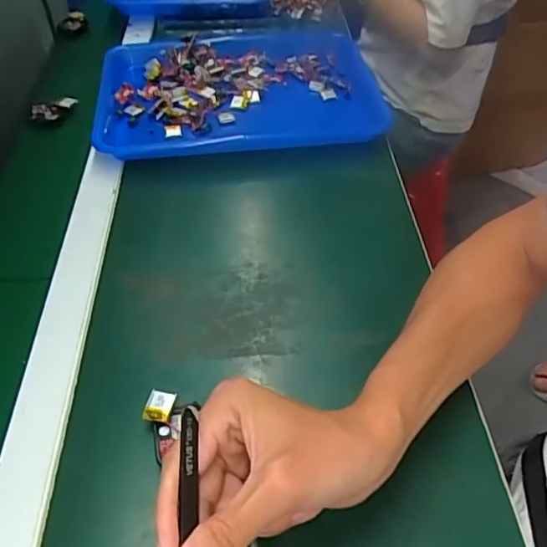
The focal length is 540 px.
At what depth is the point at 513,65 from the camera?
1.395m

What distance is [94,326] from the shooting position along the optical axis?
0.449 metres

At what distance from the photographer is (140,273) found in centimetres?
49.1

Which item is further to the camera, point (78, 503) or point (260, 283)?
point (260, 283)

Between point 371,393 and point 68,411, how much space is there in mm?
226

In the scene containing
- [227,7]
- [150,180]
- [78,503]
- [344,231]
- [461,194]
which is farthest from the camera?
[461,194]

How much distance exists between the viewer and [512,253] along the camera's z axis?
419 mm

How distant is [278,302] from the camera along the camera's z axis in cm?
46.5

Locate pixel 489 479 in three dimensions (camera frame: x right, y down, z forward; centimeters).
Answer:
(14.4, 13.7, 36.1)

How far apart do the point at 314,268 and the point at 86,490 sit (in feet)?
0.856

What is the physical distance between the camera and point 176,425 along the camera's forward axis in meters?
0.382

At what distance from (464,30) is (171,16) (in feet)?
1.491

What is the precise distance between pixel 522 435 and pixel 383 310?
860mm

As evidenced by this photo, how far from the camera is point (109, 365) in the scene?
0.423 m

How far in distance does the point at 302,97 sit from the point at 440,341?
0.420m

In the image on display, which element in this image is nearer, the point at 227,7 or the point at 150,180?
the point at 150,180

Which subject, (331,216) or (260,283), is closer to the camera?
(260,283)

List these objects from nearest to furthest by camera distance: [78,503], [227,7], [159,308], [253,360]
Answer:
[78,503] < [253,360] < [159,308] < [227,7]

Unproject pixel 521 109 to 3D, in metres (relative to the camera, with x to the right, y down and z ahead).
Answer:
(0.695, -0.461, 1.516)

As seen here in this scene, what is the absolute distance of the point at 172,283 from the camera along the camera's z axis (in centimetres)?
48.7

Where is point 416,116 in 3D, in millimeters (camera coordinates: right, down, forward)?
(263, -287, 991)

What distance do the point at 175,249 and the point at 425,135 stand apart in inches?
26.48

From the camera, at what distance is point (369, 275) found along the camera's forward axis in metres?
0.495
